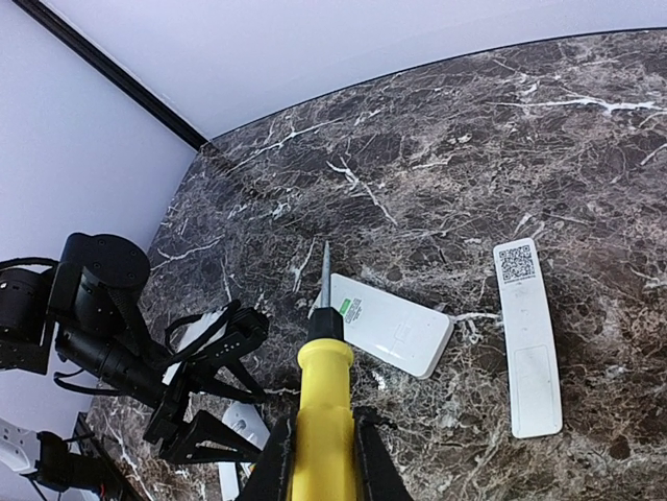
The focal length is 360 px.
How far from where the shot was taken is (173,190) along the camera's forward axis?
82.1 centimetres

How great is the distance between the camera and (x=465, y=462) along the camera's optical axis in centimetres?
21.6

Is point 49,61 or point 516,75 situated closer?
point 516,75

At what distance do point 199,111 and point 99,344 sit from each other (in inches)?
26.18

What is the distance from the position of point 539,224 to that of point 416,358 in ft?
0.51

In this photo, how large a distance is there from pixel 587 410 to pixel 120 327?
34.8 cm

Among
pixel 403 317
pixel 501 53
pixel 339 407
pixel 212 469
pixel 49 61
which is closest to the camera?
pixel 339 407

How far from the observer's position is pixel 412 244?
340 mm

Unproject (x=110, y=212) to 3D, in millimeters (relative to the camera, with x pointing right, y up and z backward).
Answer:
(-472, 86, -695)

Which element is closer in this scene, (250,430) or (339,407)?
(339,407)

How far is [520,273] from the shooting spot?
0.24 meters

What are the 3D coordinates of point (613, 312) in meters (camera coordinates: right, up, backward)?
(0.214, -0.045, -0.200)

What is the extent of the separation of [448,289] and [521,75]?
0.28m

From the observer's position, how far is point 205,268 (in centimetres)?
53.9

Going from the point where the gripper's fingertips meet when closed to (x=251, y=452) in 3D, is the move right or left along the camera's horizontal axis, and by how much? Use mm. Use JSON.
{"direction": "left", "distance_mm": 62}

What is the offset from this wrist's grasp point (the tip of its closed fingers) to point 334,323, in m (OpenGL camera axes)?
(0.003, 0.027, -0.029)

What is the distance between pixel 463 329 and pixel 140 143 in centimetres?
80.1

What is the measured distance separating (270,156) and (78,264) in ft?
1.40

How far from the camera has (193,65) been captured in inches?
24.73

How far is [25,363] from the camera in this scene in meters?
0.20

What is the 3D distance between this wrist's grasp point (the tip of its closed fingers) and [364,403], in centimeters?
21.4

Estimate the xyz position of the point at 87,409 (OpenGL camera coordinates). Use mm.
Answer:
(-516, -345, -609)

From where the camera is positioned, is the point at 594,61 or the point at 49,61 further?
the point at 49,61

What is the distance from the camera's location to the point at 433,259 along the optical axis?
0.32m

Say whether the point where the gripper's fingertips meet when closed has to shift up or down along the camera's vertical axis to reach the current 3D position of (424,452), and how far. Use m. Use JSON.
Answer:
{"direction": "down", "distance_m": 0.103}

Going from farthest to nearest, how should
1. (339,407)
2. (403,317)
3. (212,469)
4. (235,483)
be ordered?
(212,469), (235,483), (403,317), (339,407)

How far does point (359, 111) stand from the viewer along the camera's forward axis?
19.76 inches
